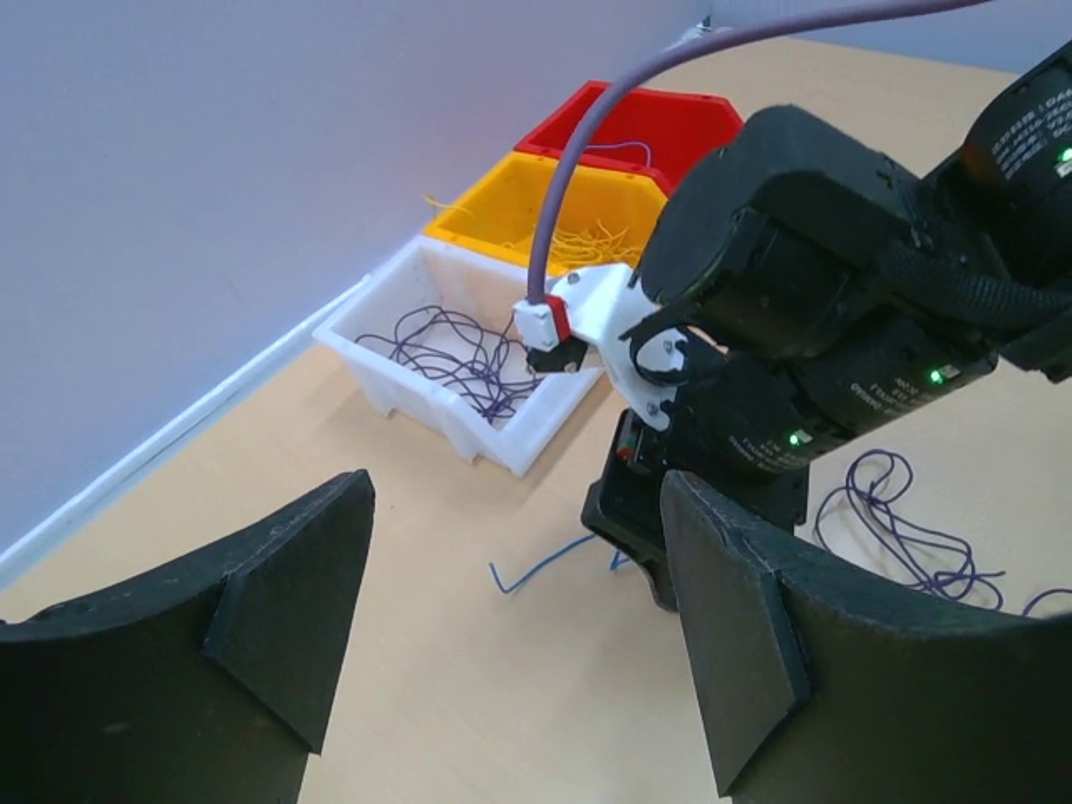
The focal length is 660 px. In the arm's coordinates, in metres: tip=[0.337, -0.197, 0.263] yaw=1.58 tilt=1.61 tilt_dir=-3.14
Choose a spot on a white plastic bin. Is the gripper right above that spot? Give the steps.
White plastic bin: at (432, 272)
Spot straight below the gripper: (640, 755)
Gap right in the image ≈ -0.123 m
Gap up in the image ≈ 0.342 m
Image right, in the arm's axes = (cos(yaw), sin(yaw)) = (cos(1.58), sin(1.58)) = (-0.009, 1.000)
Image up, in the arm's axes = (-sin(yaw), cos(yaw)) = (-1.000, -0.009)
Move = gap right · image right + gap up · image up = -0.123 · (-0.009, 1.000) + 0.342 · (-1.000, -0.009) = (-0.341, -0.126) m
Goal = tip + move = (0.337, -0.197) + (-0.341, -0.126) = (-0.004, -0.323) m
Distance to move = √((-0.341)² + (-0.126)²) = 0.364 m
Lined up (within 0.02 m)? 0.364 ≥ 0.02, so no
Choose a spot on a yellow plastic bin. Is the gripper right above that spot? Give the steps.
Yellow plastic bin: at (612, 208)
Spot straight below the gripper: (640, 755)
Gap right in the image ≈ 0.024 m, after correcting for the viewing angle (in raw pixels, the point is left of the landing spot)
Gap up in the image ≈ 0.388 m
Image right, in the arm's axes = (cos(yaw), sin(yaw)) = (cos(1.58), sin(1.58)) = (-0.009, 1.000)
Image up, in the arm's axes = (-sin(yaw), cos(yaw)) = (-1.000, -0.009)
Move = gap right · image right + gap up · image up = 0.024 · (-0.009, 1.000) + 0.388 · (-1.000, -0.009) = (-0.388, 0.021) m
Goal = tip + move = (0.337, -0.197) + (-0.388, 0.021) = (-0.051, -0.176) m
Distance to move = √((-0.388)² + 0.021²) = 0.389 m
Lined up (within 0.02 m)? 0.389 ≥ 0.02, so no
